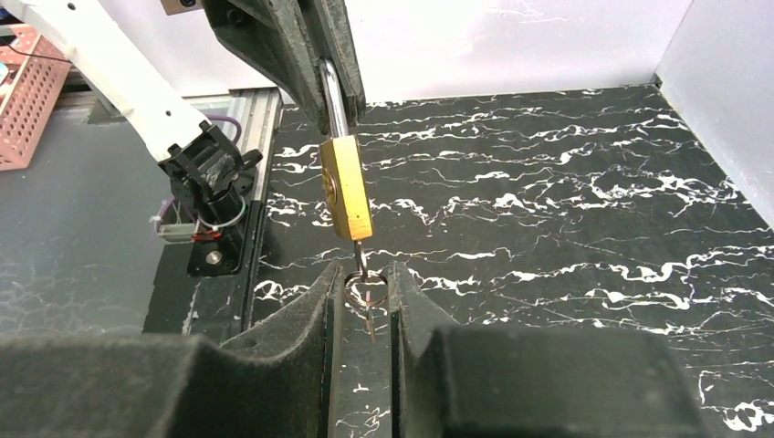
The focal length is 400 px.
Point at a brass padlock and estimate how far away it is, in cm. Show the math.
Position in the image: (348, 204)
Edges: (335, 138), (355, 240)
Size in pixels = sqrt((355 - 335)^2 + (240 - 138)^2) = 104 px
True size ≈ 3.2 cm
Depth = focal length * true size / size in pixels = 400 * 3.2 / 104 = 12.3 cm
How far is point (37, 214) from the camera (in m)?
0.591
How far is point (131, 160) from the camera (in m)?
0.659
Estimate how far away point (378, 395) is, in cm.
42.1
